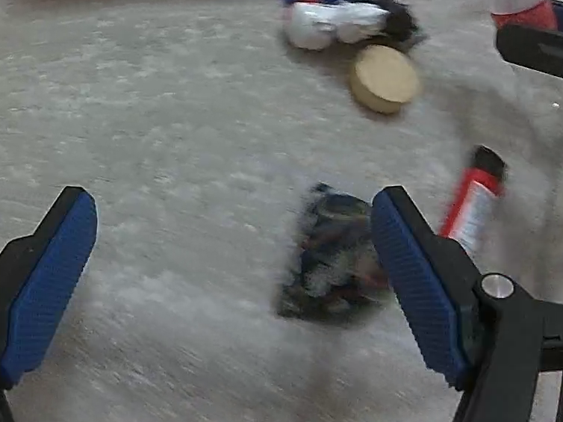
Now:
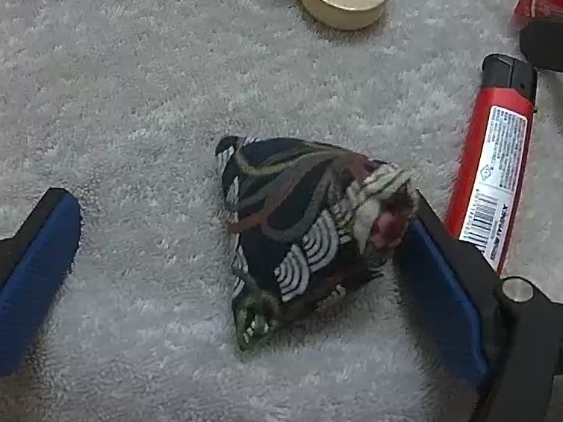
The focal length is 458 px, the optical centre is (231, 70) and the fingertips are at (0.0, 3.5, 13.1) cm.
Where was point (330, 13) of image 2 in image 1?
[374, 100]
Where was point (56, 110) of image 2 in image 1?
[168, 148]
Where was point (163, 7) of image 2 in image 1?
[250, 75]
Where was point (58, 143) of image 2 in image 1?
[172, 174]
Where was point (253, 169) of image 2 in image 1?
[326, 212]
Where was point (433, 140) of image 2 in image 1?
[433, 200]
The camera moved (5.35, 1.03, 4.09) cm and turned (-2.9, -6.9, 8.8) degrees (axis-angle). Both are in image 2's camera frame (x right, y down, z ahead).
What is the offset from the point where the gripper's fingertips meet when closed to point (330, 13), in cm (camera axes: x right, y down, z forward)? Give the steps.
Match in image 1: (374, 100)
Lens distortion: small
Without the rotation = (374, 100) rotated by (2.9, 6.9, -8.8) degrees = (438, 50)
Parallax in x = 438 − 330 = 108 px
Pixels from centre = 438 − 231 = 207 px
Depth = (focal length × move right − pixels from centre × move ahead) ÷ parallax = (458 × 5.35 − 207 × 4.09) ÷ 108 = (2450.3 − 846.63) ÷ 108 = 1603.67 ÷ 108 = 14.8 cm
Right of the camera = (x − centre x) × depth ÷ focal length = (330 − 231) × 14.8 ÷ 458 = 3.2 cm
Down from the camera = (y − centre y) × depth ÷ focal length = (13 − 70) × 14.8 ÷ 458 = -1.8 cm
Offset = (right, down, depth) − fingertips = (3.2, -1.8, 14.8) − (0.0, 3.5, 13.1) = (3.2, -5.3, 1.7) cm
If I closed now, would that point be between the fingertips? no
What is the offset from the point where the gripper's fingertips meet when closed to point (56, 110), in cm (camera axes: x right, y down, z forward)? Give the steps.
Match in image 1: (168, 148)
Lens distortion: small
Without the rotation = (168, 148) rotated by (2.9, 6.9, -8.8) degrees = (234, 128)
Parallax in x = 234 − 56 = 178 px
Pixels from centre = 234 − 231 = 3 px
Depth = (focal length × move right − pixels from centre × move ahead) ÷ parallax = (458 × 5.35 − 3 × 4.09) ÷ 178 = (2450.3 − 12.27) ÷ 178 = 2438.03 ÷ 178 = 13.7 cm
Right of the camera ≈ -5.5 cm
Down from the camera ≈ 1.3 cm
Offset = (right, down, depth) − fingertips = (-5.5, 1.3, 13.7) − (0.0, 3.5, 13.1) = (-5.5, -2.2, 0.6) cm
If I closed now, would that point be between the fingertips? no
